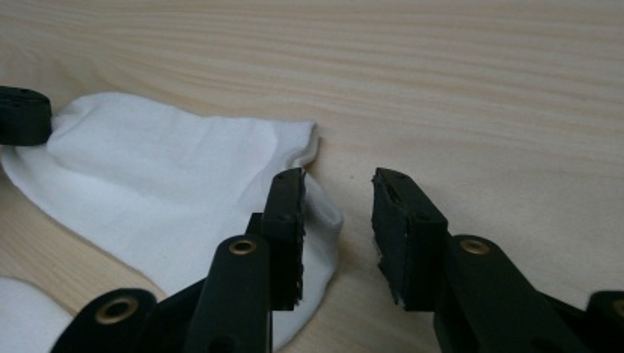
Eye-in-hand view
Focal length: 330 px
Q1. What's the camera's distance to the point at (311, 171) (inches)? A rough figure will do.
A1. 5 in.

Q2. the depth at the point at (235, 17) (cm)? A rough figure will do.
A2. 20 cm.

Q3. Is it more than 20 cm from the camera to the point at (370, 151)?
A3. No.

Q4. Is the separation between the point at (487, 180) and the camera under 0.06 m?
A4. No.

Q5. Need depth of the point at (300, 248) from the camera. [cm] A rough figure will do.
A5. 8 cm.

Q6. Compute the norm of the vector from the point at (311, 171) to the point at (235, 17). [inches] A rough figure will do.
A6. 5 in.

